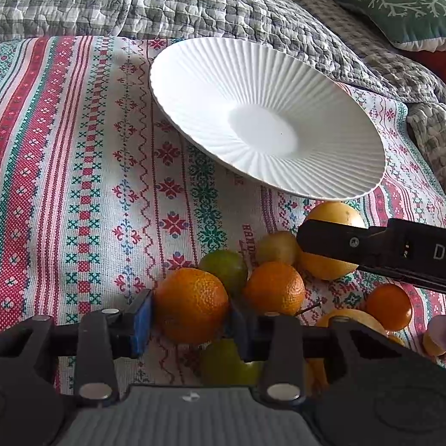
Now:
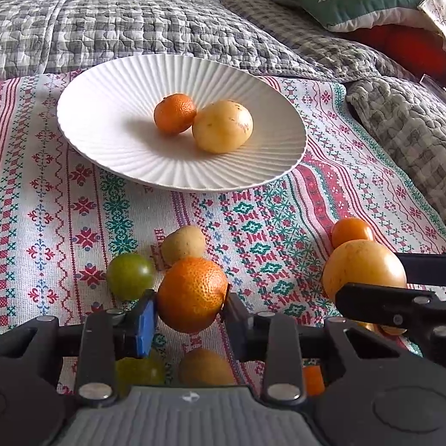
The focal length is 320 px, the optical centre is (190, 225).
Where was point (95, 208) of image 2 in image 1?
[182, 192]
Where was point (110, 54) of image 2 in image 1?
[190, 29]
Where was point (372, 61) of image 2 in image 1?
[433, 86]
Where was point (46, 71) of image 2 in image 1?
[121, 34]
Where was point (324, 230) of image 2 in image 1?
hidden
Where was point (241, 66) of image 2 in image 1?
[317, 67]
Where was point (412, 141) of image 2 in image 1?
out of view
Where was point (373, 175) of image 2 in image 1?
[428, 201]
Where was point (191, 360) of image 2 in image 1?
hidden
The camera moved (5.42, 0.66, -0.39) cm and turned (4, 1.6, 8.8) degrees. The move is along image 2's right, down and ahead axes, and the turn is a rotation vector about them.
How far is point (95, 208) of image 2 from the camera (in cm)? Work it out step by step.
Match in image 1: (182, 192)
Lens distortion: small
Without the rotation = (182, 192) rotated by (-4, -1.6, -8.8) degrees = (170, 217)
Disparity in x = 170 - 95 = 75 px
Pixels from centre = 170 - 190 = -20 px
Depth = (focal length × move right - pixels from centre × move ahead) / disparity = (320 × 5.42 - (-20) × (-0.39)) / 75 = (1734.4 - 7.8) / 75 = 1726.6 / 75 = 23.0 cm
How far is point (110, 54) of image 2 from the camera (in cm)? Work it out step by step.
Match in image 1: (190, 29)
Lens distortion: too large to triangulate
Estimated depth ≈ 33.4 cm
